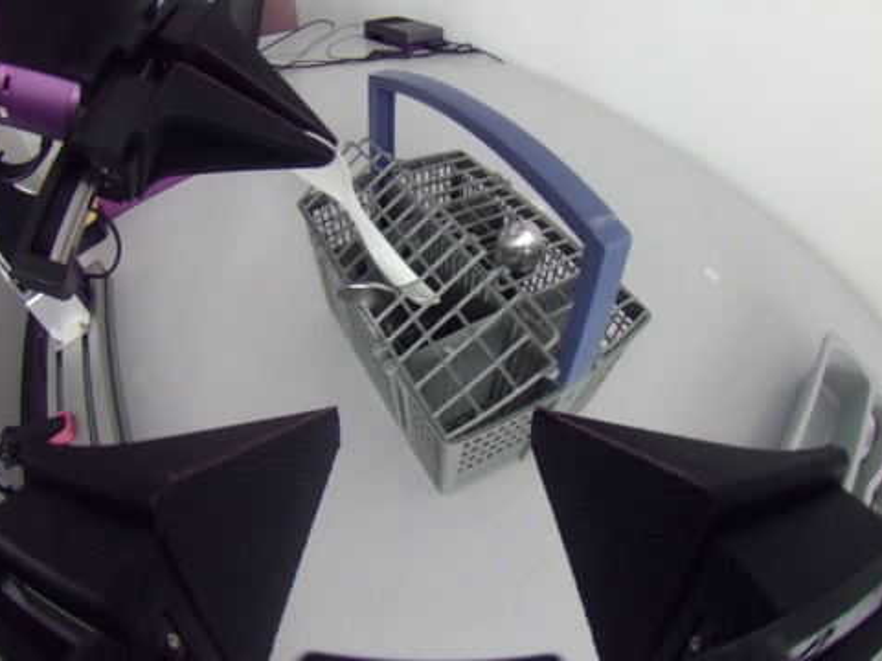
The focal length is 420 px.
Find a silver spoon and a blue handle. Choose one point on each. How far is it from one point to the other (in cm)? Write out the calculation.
Silver spoon: pixel (517, 243), depth ≈ 23.7 cm
Blue handle: pixel (504, 147), depth ≈ 16.7 cm
Difference in the image plane ≈ 3.5 cm
Depth difference = 23.7 - 16.7 = 7.0 cm
Distance = √(difference in the image plane² + depth difference²) = √(3.5² + 7.0²) = 7.8 cm
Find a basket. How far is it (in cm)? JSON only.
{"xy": [495, 369], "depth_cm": 20.6}
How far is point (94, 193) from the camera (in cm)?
10.1
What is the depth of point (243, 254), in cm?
43.0
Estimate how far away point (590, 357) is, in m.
0.19
